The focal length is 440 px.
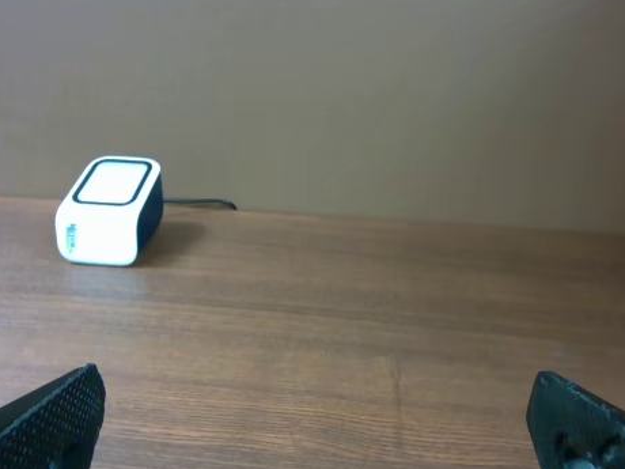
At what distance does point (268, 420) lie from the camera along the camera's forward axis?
31.1 cm

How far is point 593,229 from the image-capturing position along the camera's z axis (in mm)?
646

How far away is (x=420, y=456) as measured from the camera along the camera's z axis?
291 mm

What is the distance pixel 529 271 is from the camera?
0.53m

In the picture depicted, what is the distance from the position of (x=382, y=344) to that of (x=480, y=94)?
0.37m

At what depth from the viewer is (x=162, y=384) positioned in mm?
337

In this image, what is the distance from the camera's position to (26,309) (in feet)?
1.35

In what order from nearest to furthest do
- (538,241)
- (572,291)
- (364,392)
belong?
(364,392), (572,291), (538,241)

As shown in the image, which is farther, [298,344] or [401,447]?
[298,344]

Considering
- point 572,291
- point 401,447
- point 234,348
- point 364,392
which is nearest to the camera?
point 401,447

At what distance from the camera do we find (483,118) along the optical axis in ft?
1.91

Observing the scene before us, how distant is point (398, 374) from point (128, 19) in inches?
20.40

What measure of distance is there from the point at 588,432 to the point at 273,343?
1.074 feet

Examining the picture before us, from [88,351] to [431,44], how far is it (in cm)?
50.4

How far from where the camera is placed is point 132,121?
601 mm

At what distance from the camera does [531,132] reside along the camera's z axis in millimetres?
587

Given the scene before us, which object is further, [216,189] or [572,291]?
[216,189]

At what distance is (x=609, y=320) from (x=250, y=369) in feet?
1.19

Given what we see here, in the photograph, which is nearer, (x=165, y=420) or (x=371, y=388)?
(x=165, y=420)

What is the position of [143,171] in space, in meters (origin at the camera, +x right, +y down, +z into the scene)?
(-0.201, -0.074, 0.523)

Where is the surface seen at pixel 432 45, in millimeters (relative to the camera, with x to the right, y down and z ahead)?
(150, -236, 543)

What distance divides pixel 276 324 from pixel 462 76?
1.288 feet

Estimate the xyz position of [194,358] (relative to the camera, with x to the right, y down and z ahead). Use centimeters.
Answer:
(-9.7, 10.2, 36.5)
